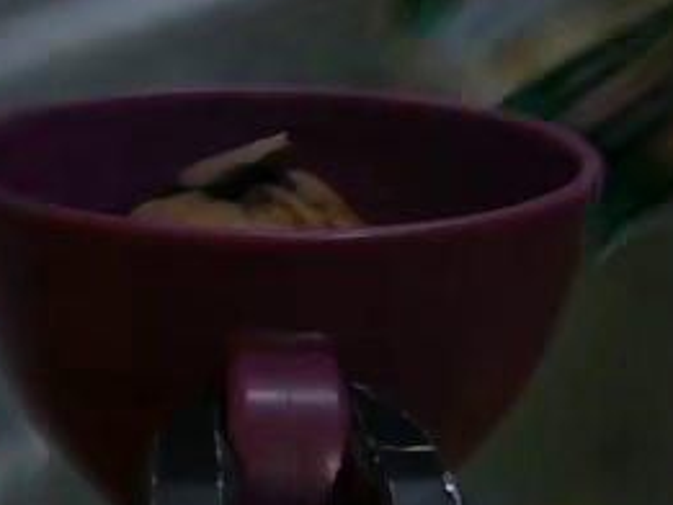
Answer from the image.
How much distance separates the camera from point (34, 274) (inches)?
4.7 inches
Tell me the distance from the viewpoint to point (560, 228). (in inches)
5.3 inches
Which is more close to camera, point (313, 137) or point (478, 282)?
point (478, 282)
